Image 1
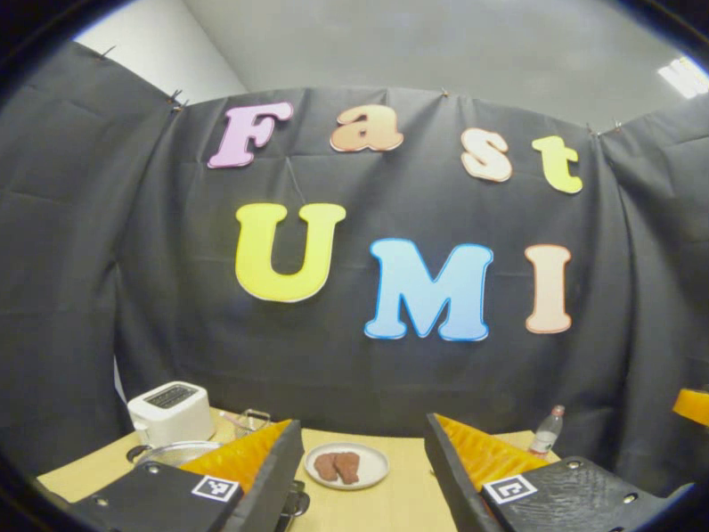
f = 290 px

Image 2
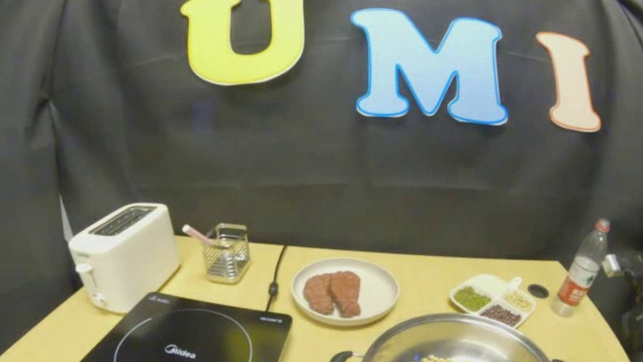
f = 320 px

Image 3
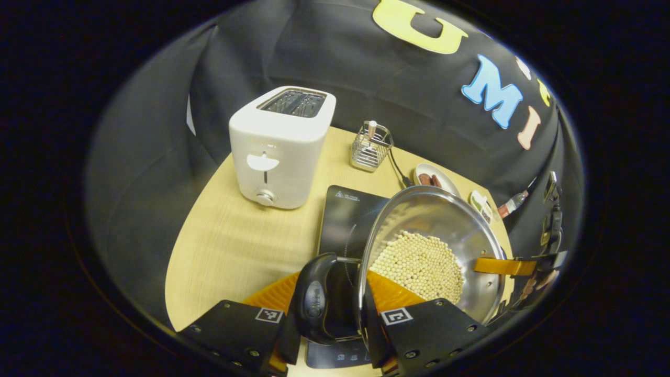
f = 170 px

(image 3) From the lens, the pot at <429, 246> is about 21.0 centimeters away.
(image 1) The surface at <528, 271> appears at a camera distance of 81.6 centimeters.
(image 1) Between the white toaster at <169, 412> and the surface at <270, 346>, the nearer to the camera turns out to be the white toaster at <169, 412>.
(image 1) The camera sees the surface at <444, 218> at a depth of 85.1 centimeters.
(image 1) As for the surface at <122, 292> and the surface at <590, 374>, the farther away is the surface at <122, 292>.
